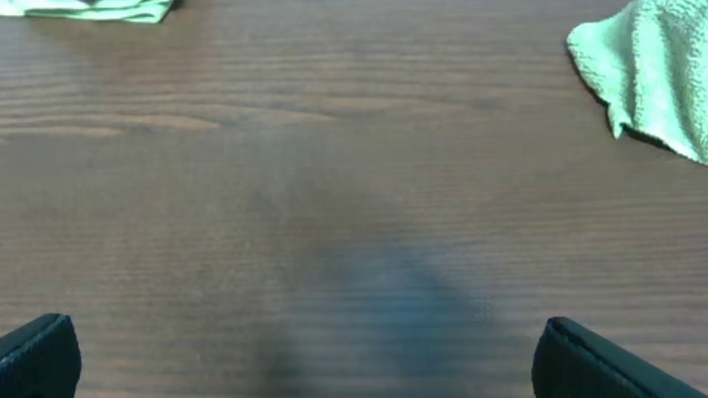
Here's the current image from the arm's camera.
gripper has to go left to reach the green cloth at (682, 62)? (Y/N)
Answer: N
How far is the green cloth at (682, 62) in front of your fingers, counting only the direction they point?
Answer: Measured along the approach axis, the fingertips are short of the green cloth at (682, 62) by 201 millimeters.
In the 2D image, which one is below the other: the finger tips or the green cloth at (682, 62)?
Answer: The finger tips appear below the green cloth at (682, 62) in the 2D image.
